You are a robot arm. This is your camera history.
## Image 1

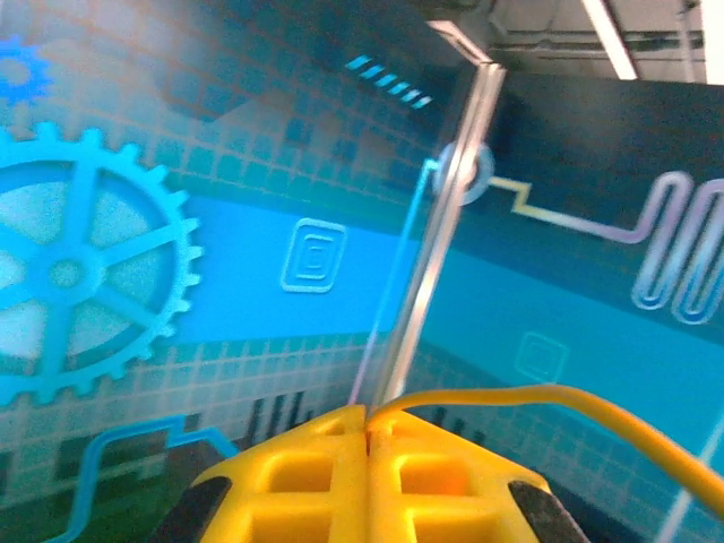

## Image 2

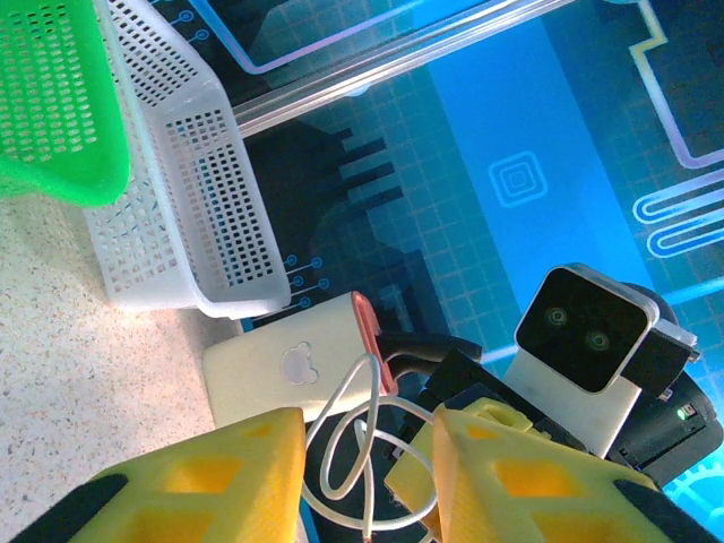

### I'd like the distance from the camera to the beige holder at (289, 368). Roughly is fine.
50 cm.

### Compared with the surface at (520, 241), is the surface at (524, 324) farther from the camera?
No.

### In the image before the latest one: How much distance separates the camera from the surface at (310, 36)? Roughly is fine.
55 cm.

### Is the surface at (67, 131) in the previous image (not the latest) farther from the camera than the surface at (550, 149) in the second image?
No.

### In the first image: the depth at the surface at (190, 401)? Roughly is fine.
60 cm.

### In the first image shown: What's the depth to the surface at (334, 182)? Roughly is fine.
66 cm.

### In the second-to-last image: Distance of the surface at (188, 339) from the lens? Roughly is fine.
57 cm.

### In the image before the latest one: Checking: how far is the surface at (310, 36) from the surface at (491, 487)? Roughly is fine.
59 cm.

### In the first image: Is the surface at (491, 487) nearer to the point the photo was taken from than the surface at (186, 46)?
Yes.

